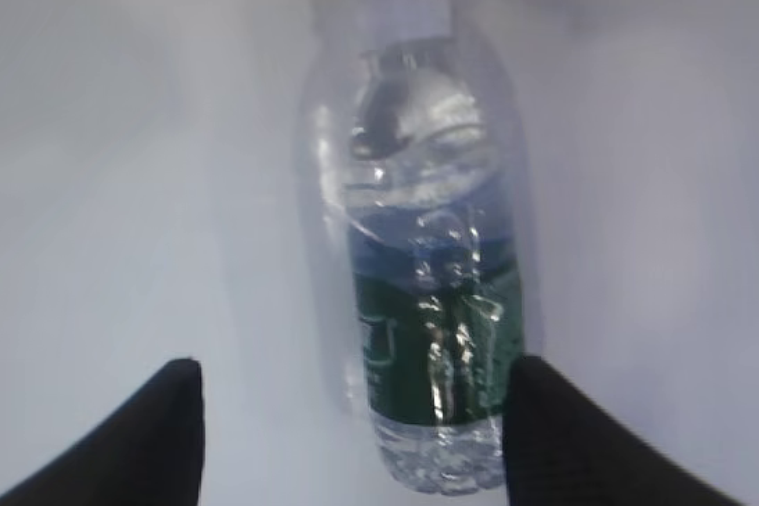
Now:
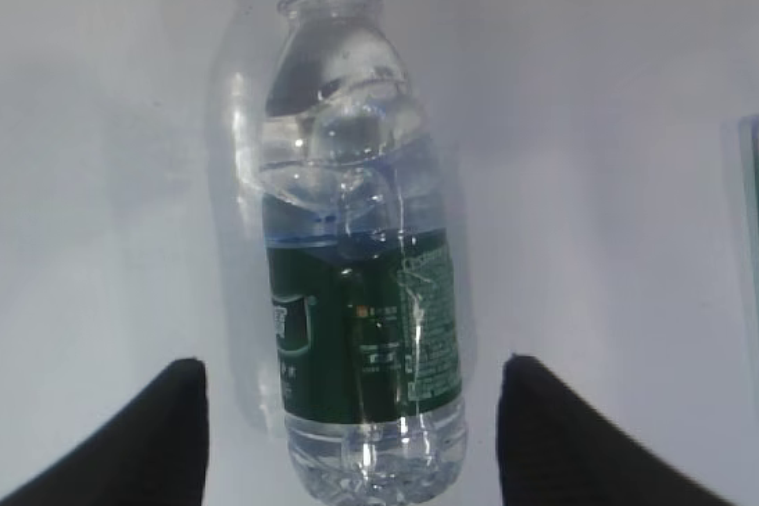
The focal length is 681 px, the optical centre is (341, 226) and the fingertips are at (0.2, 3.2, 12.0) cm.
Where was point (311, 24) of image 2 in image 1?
[390, 74]
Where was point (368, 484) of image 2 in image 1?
[442, 473]
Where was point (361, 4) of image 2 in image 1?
[437, 52]
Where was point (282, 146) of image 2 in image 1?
[364, 188]
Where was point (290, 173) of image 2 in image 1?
[373, 213]
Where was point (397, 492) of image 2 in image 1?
[470, 480]
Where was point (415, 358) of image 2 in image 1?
[486, 371]
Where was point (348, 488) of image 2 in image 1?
[425, 476]
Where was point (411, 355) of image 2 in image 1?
[482, 368]
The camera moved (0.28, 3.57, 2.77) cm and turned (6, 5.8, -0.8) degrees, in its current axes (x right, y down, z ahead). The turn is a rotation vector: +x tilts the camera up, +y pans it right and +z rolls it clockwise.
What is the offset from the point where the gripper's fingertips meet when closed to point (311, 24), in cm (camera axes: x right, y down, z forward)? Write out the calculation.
In image 1: (390, 74)
Lens distortion: small
Without the rotation = (390, 74) rotated by (-6, -5.8, 0.8) degrees = (322, 148)
Disparity in y = 148 - 24 = 124 px
Pixels from centre = 148 - 226 = -78 px
Depth = (focal length × move down - pixels from centre × move ahead) / disparity = (681 × 3.57 - (-78) × 2.77) / 124 = (2431.17 - (-216.06)) / 124 = 2647.23 / 124 = 21.3 cm
Right of the camera = (x - centre x) × depth / focal length = (311 - 341) × 21.3 / 681 = -0.9 cm
Down from the camera = (y - centre y) × depth / focal length = (24 - 226) × 21.3 / 681 = -6.3 cm
From the fingertips = (right, down, depth) - fingertips = (-0.9, -6.3, 21.3) - (0.2, 3.2, 12.0) = (-1.1, -9.5, 9.3) cm
Between the fingers? no
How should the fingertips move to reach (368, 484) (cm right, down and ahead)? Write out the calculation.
In image 1: (442, 473)
Lens distortion: small
Without the rotation = (442, 473) rotated by (-6, -5.8, 0.8) degrees = (371, 555)
Disparity in y = 555 - 484 = 71 px
Pixels from centre = 555 - 226 = 329 px
Depth = (focal length × move down - pixels from centre × move ahead) / disparity = (681 × 3.57 - 329 × 2.77) / 71 = (2431.17 - 911.33) / 71 = 1519.84 / 71 = 21.4 cm
Right of the camera = (x - centre x) × depth / focal length = (368 - 341) × 21.4 / 681 = 0.8 cm
Down from the camera = (y - centre y) × depth / focal length = (484 - 226) × 21.4 / 681 = 8.1 cm
From the fingertips = (right, down, depth) - fingertips = (0.8, 8.1, 21.4) - (0.2, 3.2, 12.0) = (0.6, 4.9, 9.4) cm
Between the fingers? no
